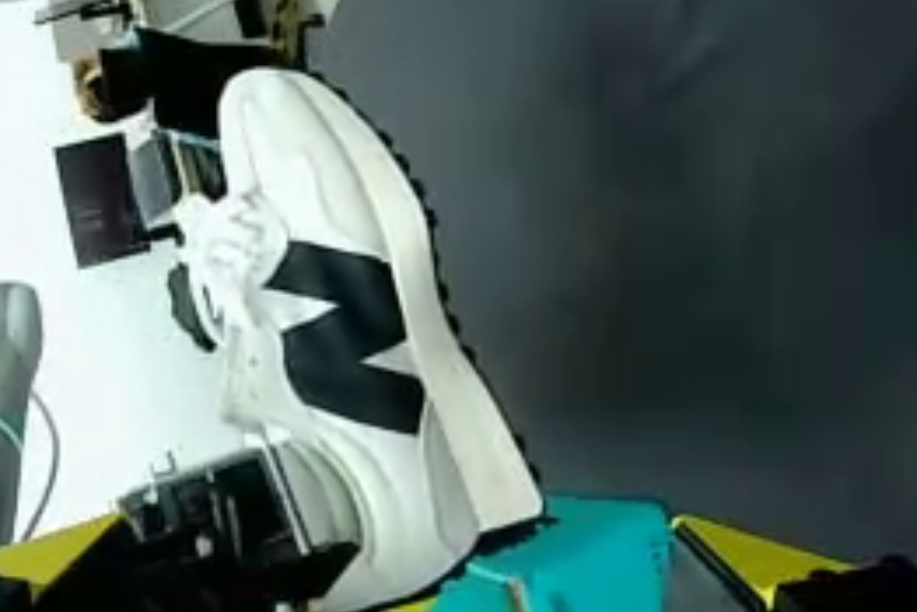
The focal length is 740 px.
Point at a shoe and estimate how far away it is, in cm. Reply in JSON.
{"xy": [313, 260], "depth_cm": 35.4}
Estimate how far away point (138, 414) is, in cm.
317.1
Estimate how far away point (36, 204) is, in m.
3.246
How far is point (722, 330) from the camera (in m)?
0.491
